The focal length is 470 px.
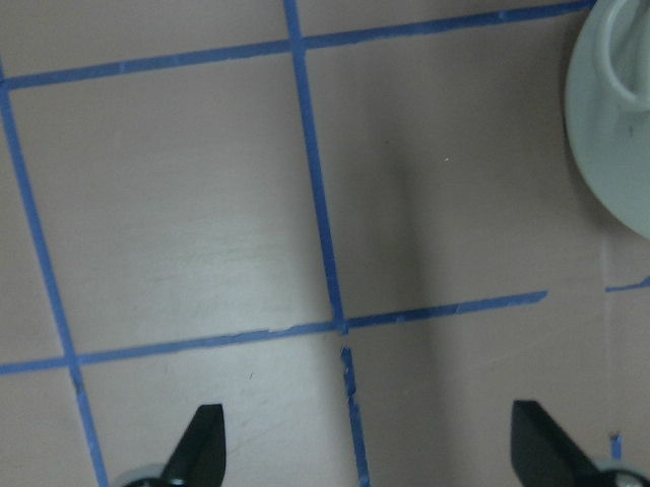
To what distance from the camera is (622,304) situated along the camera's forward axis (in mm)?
431

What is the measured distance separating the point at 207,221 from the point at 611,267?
36.6 centimetres

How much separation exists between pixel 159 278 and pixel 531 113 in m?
0.358

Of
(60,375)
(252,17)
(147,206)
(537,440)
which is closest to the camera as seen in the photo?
(537,440)

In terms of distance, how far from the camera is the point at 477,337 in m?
0.436

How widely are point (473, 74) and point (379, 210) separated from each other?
0.139 meters

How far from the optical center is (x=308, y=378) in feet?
1.451

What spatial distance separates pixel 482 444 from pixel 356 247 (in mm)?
231

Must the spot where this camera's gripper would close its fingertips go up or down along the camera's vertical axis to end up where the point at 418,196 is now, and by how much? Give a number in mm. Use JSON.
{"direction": "up", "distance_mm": 99}

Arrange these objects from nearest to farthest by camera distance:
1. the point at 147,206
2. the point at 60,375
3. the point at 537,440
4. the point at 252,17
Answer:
the point at 537,440 < the point at 252,17 < the point at 147,206 < the point at 60,375

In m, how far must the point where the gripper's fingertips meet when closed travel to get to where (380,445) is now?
0.326

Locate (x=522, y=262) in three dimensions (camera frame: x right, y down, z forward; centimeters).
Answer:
(17.4, 1.8, 42.4)

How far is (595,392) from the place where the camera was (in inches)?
17.50

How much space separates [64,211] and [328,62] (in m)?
0.266

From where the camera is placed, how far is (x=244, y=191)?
413 mm

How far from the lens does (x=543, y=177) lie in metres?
0.411

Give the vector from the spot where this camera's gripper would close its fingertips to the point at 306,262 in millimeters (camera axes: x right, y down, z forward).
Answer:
(-33, -41, 263)

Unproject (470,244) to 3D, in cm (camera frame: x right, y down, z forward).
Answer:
(12.7, 0.1, 42.1)

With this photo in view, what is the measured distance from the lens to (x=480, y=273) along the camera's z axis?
426 millimetres

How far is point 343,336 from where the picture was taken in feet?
1.428

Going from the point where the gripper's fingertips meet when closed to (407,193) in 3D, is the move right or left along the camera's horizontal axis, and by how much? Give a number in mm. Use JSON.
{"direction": "right", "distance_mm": 57}

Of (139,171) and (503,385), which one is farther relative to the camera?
(503,385)

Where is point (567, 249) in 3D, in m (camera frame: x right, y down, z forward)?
(0.214, 0.006, 0.422)

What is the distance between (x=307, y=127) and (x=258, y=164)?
53 millimetres

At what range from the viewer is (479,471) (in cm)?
45.8

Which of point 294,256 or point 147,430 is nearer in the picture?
point 294,256

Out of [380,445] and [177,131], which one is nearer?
[177,131]
